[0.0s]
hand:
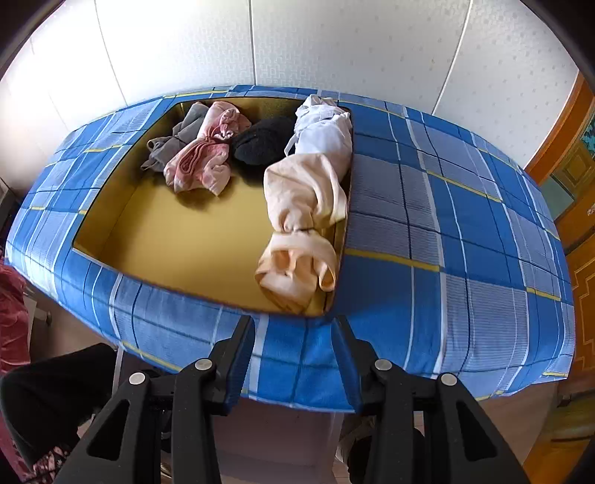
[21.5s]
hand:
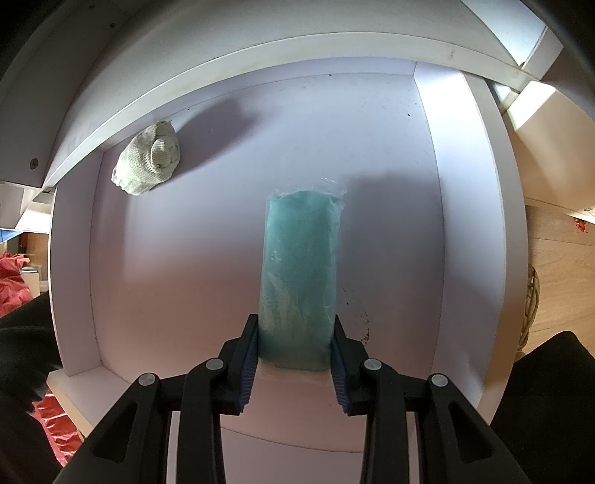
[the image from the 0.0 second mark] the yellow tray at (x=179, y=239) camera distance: 9 inches
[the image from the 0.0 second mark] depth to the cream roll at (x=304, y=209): 8 inches
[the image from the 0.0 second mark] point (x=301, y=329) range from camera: 8 inches
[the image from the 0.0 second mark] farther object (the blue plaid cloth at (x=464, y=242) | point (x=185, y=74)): point (x=185, y=74)
